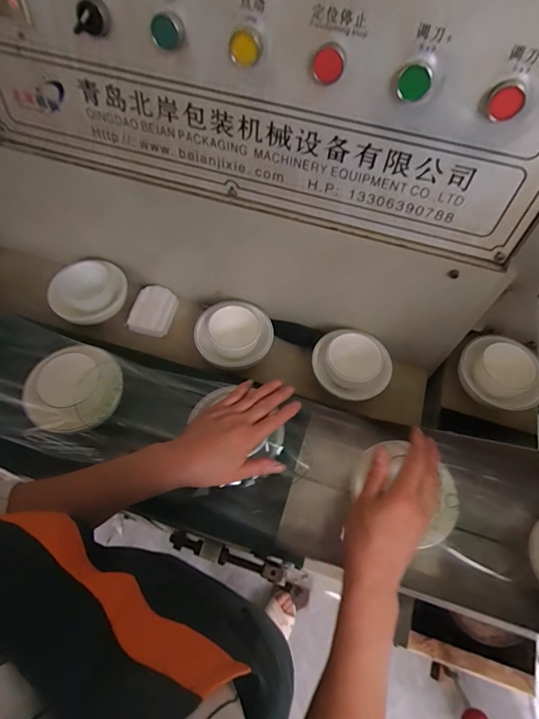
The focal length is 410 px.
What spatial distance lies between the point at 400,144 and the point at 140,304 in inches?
17.44

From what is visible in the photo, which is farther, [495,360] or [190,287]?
[190,287]

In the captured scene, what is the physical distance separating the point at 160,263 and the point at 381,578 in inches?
21.43

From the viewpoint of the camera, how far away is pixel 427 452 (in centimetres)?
39.5

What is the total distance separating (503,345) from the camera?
0.570 meters

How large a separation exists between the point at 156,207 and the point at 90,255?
0.700 feet

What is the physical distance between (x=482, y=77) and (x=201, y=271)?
437mm

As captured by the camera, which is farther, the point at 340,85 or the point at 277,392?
the point at 277,392

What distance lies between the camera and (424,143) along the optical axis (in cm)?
38.0

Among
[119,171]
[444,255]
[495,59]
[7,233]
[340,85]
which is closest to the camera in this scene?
[495,59]

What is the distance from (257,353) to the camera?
1.941 ft

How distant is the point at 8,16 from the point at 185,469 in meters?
0.477

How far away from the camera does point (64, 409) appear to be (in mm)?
473

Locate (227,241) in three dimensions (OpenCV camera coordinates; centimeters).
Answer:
(-5.7, -16.3, 56.1)

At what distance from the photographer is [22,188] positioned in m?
0.586

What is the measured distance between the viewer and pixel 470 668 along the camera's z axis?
1.478 ft

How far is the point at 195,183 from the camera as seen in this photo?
487 millimetres

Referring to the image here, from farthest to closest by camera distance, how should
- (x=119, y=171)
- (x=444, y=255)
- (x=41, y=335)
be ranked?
(x=41, y=335)
(x=119, y=171)
(x=444, y=255)

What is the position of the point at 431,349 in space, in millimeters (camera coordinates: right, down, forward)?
(233, -15, 585)

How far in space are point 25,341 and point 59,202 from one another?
0.686 feet

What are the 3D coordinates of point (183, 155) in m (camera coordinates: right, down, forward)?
(-0.098, -0.233, 0.464)

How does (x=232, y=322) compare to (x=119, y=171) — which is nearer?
(x=119, y=171)

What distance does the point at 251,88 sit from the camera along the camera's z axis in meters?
0.386
